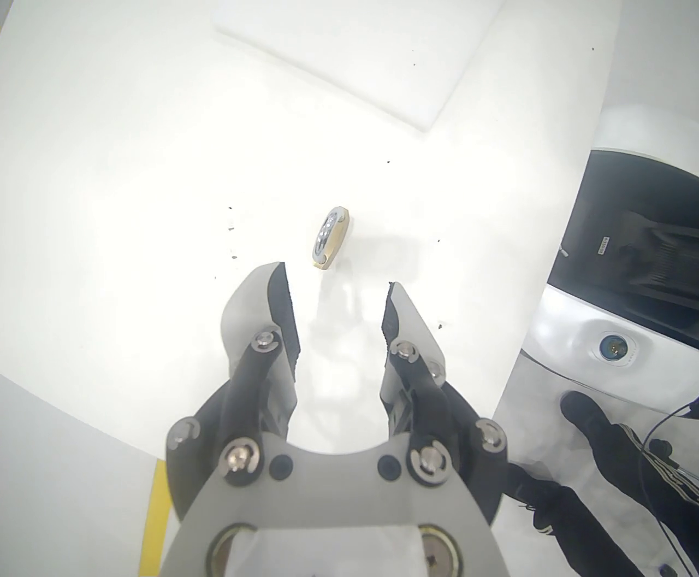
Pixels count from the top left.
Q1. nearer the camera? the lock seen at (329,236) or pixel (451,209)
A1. The lock seen at (329,236)

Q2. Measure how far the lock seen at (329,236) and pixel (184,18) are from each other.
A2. 245 millimetres

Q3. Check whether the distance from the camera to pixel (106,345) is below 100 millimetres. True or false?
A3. False

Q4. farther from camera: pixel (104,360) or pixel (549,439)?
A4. Pixel (549,439)

